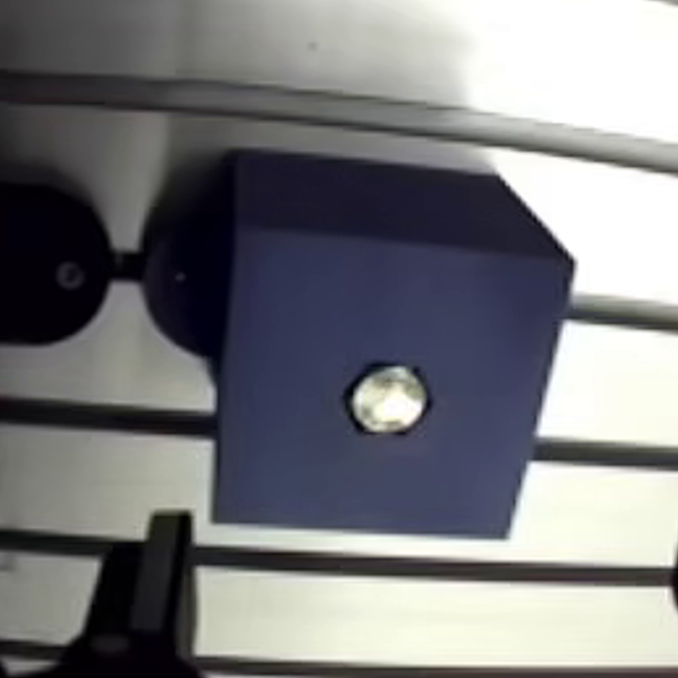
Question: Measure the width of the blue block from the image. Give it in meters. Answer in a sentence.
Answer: I'd put it at 0.072 m.

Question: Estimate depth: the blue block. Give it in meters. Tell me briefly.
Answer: Maybe 0.209 m.

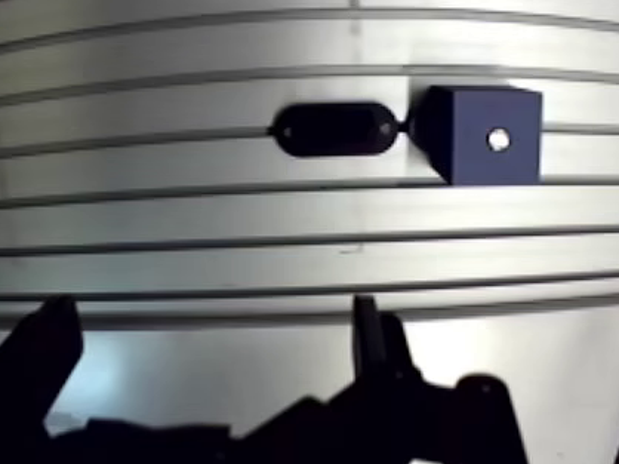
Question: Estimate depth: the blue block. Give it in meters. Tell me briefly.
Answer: Maybe 0.410 m.

